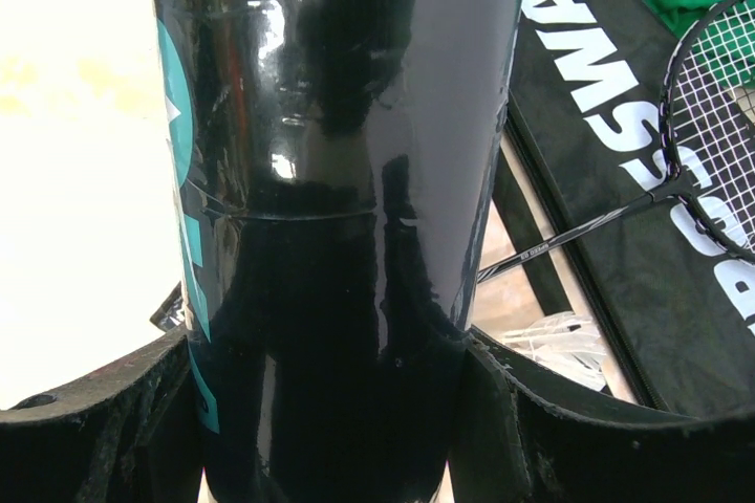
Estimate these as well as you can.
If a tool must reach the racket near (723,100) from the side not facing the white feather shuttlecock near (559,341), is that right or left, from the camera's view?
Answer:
right
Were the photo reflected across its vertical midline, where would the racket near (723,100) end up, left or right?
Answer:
left
